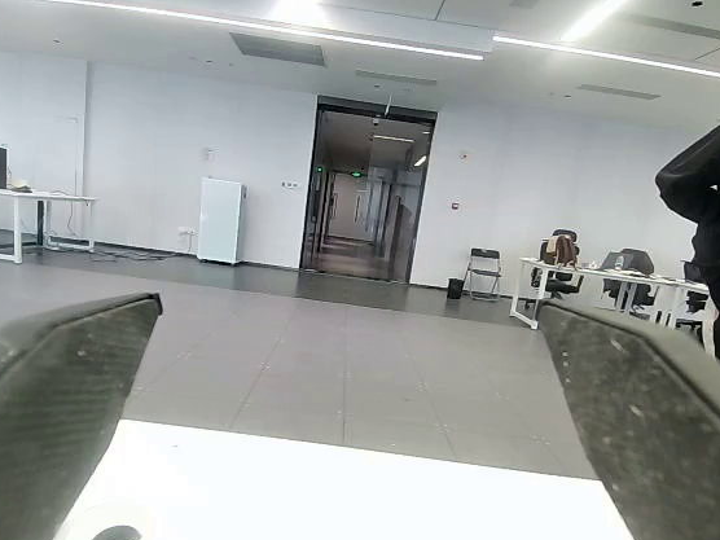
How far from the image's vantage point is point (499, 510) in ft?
1.141

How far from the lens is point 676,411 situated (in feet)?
0.185

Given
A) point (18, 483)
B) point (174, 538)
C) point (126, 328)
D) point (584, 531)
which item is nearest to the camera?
point (18, 483)

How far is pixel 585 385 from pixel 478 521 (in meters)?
0.320

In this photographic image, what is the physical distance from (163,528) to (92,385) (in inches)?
10.77

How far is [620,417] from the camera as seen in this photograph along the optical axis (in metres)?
0.068

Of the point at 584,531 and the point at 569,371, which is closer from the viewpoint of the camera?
the point at 569,371

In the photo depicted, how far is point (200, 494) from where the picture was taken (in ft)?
1.016

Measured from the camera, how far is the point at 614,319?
0.234ft

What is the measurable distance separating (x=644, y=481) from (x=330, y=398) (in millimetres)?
1964

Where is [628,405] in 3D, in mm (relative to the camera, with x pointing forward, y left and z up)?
(66, -45, -23)

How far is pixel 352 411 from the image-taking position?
1824 mm

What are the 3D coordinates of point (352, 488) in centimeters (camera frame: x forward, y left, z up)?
(34.4, 0.6, -19.4)

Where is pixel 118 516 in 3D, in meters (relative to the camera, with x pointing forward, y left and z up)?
(0.275, 0.174, -0.178)

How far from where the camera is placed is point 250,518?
11.56 inches

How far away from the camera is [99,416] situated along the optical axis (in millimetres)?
73

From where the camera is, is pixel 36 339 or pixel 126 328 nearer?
pixel 36 339

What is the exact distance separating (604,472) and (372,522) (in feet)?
0.947

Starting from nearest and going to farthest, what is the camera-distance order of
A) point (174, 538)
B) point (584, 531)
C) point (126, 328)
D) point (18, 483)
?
point (18, 483) < point (126, 328) < point (174, 538) < point (584, 531)

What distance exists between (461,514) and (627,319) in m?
0.334

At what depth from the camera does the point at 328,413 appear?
1.779 meters

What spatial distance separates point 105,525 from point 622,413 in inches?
13.17

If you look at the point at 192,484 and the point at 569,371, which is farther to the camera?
the point at 192,484
